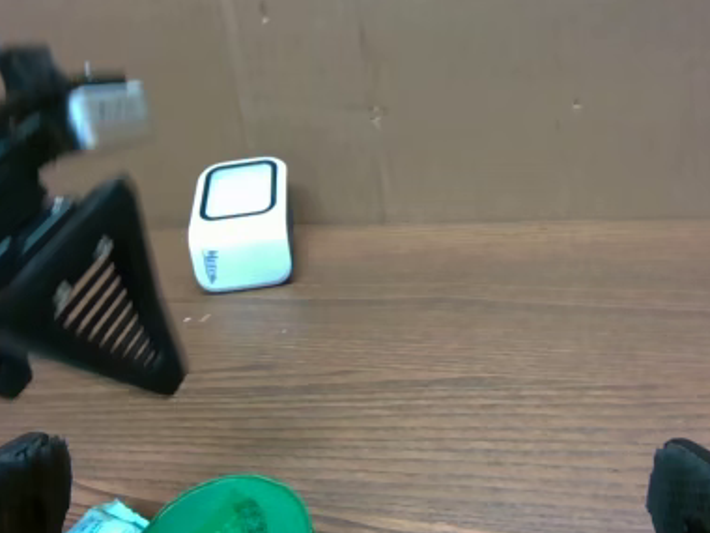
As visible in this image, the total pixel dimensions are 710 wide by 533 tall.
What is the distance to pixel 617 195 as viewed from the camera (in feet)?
1.883

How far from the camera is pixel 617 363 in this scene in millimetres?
396

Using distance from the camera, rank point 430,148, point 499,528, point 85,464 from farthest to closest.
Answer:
point 430,148
point 85,464
point 499,528

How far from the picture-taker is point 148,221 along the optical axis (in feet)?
2.456

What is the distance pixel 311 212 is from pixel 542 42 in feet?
0.971

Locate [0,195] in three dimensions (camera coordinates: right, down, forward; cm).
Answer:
(-10.7, -2.1, 18.2)

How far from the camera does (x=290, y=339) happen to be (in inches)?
18.77

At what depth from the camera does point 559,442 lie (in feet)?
1.128

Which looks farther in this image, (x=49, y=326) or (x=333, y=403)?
(x=333, y=403)

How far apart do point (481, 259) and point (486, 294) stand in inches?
2.47

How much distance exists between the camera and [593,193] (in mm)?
579

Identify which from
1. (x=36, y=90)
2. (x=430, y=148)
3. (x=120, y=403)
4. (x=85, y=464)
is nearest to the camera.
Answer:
(x=36, y=90)

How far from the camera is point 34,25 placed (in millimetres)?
675

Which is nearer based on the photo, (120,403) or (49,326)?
(49,326)

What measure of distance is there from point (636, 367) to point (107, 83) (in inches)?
13.72

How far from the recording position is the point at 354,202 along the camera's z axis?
0.655 meters

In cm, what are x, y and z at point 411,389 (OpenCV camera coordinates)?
(3.8, 8.1, 40.3)

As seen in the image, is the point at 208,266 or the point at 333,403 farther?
the point at 208,266

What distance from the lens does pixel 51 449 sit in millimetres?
93

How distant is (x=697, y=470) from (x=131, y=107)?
0.247 meters

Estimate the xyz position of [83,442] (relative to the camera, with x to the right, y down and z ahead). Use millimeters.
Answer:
(-177, 115, 401)

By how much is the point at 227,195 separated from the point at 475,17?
0.279 meters

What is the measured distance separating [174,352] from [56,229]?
0.067m
